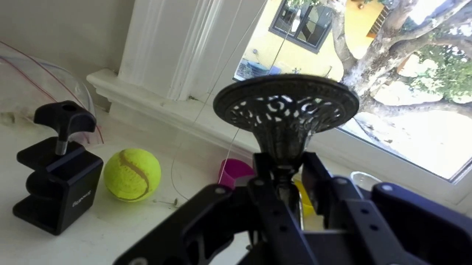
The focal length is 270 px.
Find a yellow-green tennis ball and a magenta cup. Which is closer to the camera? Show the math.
Yellow-green tennis ball: pixel (132, 175), depth ≈ 29.9 cm
Magenta cup: pixel (232, 170), depth ≈ 44.6 cm
Comparison: 29.9 < 44.6
Answer: yellow-green tennis ball
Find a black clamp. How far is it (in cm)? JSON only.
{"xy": [73, 184], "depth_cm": 23.7}
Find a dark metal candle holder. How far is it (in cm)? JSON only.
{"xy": [280, 141], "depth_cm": 15.7}
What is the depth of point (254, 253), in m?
0.088
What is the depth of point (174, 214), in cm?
10.4
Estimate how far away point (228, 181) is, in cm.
40.9
